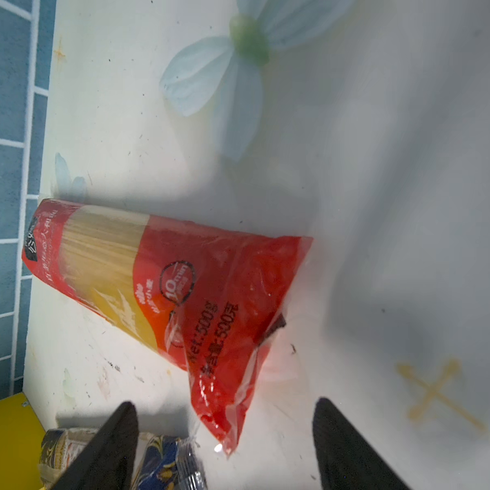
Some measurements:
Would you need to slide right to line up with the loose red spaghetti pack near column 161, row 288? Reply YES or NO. NO
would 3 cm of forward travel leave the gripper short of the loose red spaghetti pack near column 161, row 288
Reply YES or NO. YES
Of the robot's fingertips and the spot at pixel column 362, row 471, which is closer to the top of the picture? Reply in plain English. The robot's fingertips are nearer the top of the picture than the spot at pixel column 362, row 471.
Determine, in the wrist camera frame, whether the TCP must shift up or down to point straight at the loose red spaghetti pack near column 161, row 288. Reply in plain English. Up, in its own frame.
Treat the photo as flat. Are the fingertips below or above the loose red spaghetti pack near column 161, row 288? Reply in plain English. In the photo, the fingertips are below the loose red spaghetti pack near column 161, row 288.
